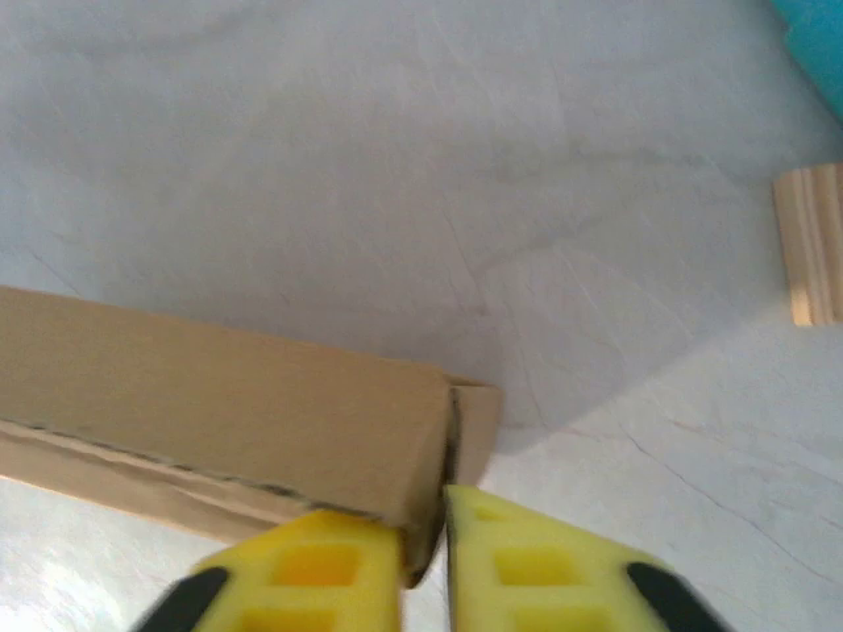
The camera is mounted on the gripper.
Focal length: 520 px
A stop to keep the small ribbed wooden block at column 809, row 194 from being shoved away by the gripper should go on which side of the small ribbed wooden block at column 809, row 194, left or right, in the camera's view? Right
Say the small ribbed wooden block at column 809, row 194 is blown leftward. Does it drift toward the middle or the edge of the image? The middle
